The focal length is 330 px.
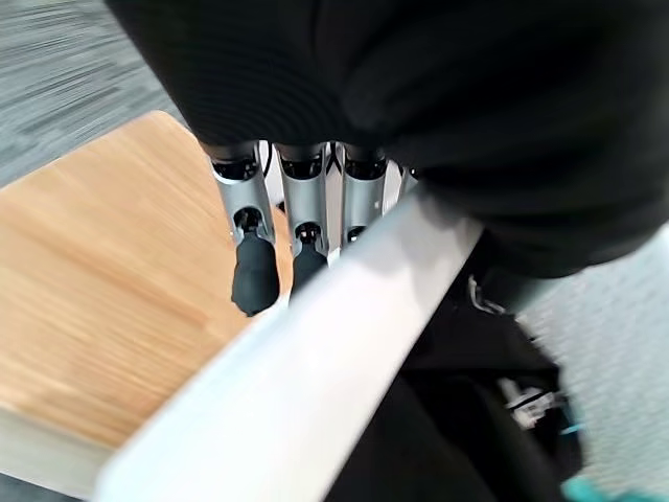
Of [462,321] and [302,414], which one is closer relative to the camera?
[302,414]

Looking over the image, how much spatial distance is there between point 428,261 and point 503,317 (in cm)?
9.3

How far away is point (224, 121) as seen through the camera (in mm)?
75

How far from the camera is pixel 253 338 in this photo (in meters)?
0.06

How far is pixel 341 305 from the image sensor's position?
2.41 inches

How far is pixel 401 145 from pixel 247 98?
1.28 inches

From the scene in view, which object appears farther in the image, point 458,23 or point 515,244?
point 515,244

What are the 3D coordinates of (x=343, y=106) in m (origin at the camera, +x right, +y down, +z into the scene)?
(0.000, -0.032, 0.063)

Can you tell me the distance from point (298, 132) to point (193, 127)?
0.03 m

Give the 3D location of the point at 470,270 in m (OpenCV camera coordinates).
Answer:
(0.039, 0.000, 0.099)

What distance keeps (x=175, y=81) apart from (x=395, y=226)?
55 mm

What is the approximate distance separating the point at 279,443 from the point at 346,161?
0.316ft

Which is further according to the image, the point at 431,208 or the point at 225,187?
the point at 225,187

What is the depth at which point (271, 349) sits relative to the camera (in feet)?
0.19

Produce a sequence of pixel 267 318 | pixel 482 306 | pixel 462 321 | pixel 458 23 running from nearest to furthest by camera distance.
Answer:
pixel 458 23, pixel 267 318, pixel 482 306, pixel 462 321

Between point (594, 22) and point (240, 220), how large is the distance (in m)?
0.11

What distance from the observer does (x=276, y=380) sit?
5.4 centimetres

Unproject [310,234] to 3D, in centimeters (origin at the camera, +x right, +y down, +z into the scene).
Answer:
(-1.4, -1.6, 14.7)

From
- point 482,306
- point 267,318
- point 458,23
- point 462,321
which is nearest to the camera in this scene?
point 458,23

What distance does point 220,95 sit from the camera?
2.61 inches

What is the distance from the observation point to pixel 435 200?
7.4 cm

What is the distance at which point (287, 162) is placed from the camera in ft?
0.39

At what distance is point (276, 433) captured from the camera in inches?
2.02
